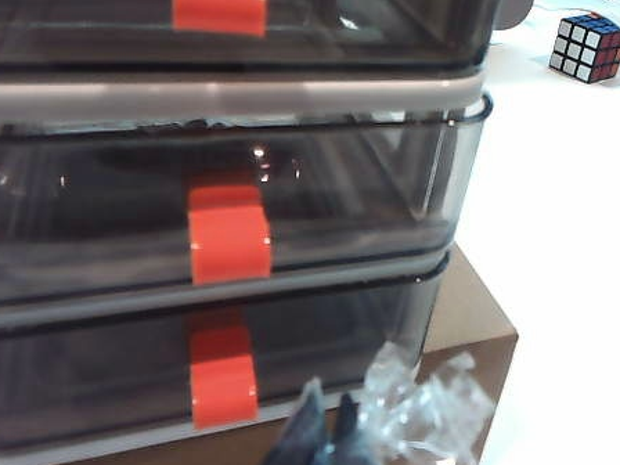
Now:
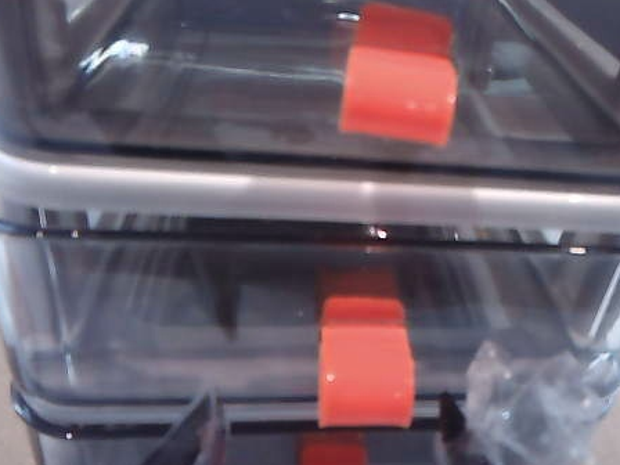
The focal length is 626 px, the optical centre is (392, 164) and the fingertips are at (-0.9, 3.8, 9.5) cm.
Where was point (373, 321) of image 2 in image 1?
[233, 203]
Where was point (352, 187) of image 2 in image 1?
[198, 87]
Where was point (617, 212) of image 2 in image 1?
[427, 92]
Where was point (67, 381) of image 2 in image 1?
out of view
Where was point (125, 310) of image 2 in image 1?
[8, 236]
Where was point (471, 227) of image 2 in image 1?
[308, 117]
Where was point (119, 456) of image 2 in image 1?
[21, 355]
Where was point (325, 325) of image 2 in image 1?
[191, 211]
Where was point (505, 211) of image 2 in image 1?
[334, 98]
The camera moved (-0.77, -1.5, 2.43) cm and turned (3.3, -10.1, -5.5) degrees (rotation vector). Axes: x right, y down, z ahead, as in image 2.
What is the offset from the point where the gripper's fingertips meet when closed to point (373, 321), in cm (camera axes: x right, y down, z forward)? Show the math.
Same point in image 1: (233, 203)
Lens distortion: small
Without the rotation = (233, 203) rotated by (-3.3, 10.1, 5.5) degrees = (341, 228)
Disparity in y = 228 - 321 = -93 px
Pixels from centre = 228 - 164 = 64 px
Depth = (focal length * move down - pixels from centre * move ahead) / disparity = (626 * (-1.5) - 64 * 2.43) / (-93) = (-939 - 155.52) / (-93) = -1094.52 / (-93) = 11.8 cm
Right of the camera = (x - centre x) * depth / focal length = (373 - 392) * 11.8 / 626 = -0.4 cm
Down from the camera = (y - centre y) * depth / focal length = (321 - 164) * 11.8 / 626 = 3.0 cm
Offset = (right, down, depth) - fingertips = (-0.4, 3.0, 11.8) - (-0.9, 3.8, 9.5) = (0.5, -0.8, 2.3) cm
Would the fingertips close on that exact spot? no
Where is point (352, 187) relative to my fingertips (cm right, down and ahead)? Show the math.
Same point in image 1: (198, 87)
Lens distortion: small
Without the rotation = (198, 87) rotated by (-3.3, 10.1, 5.5) degrees = (321, 113)
Disparity in y = 113 - 187 = -74 px
Pixels from centre = 113 - 164 = -51 px
Depth = (focal length * move down - pixels from centre * move ahead) / disparity = (626 * (-1.5) - (-51) * 2.43) / (-74) = (-939 - (-123.93)) / (-74) = -815.07 / (-74) = 11.0 cm
Right of the camera = (x - centre x) * depth / focal length = (352 - 392) * 11.0 / 626 = -0.7 cm
Down from the camera = (y - centre y) * depth / focal length = (187 - 164) * 11.0 / 626 = 0.4 cm
Offset = (right, down, depth) - fingertips = (-0.7, 0.4, 11.0) - (-0.9, 3.8, 9.5) = (0.2, -3.4, 1.5) cm
Would the fingertips close on that exact spot? no
